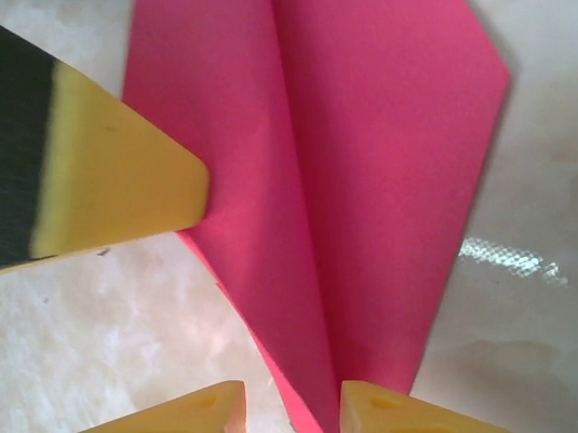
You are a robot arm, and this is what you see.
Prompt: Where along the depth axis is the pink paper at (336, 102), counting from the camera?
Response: 12.0 centimeters

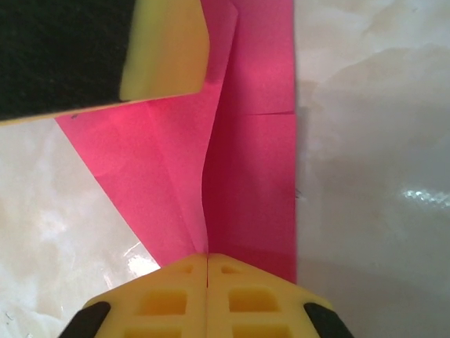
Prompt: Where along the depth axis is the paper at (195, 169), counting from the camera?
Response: 10.2 centimeters

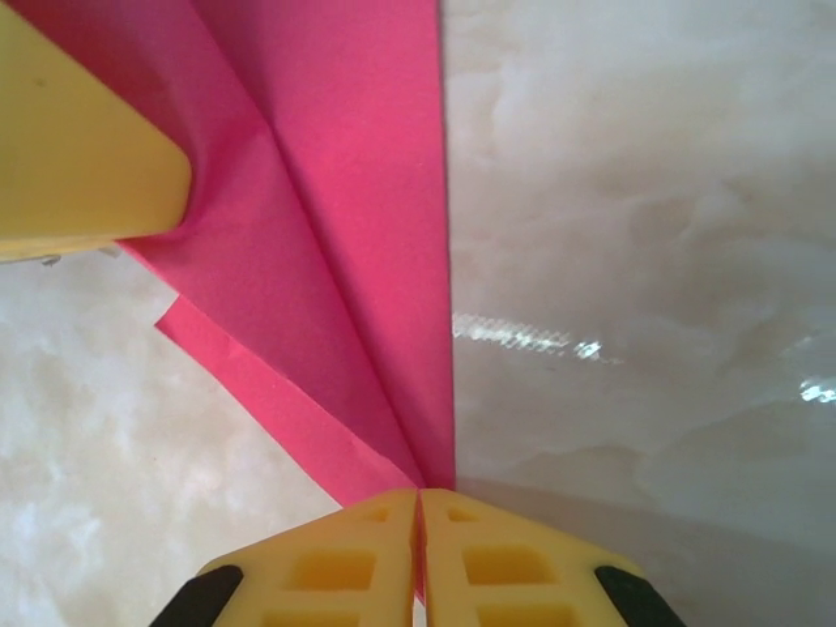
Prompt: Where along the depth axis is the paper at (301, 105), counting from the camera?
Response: 10.6 centimeters

